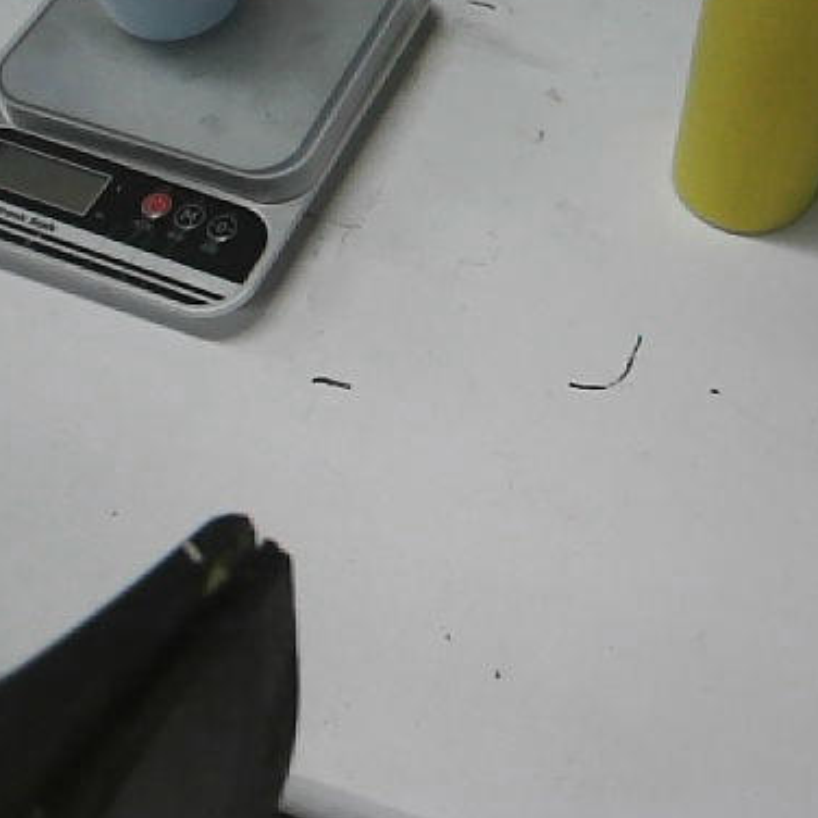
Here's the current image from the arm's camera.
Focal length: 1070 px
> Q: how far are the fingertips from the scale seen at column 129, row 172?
~37.1 cm
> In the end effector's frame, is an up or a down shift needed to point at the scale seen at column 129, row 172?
down
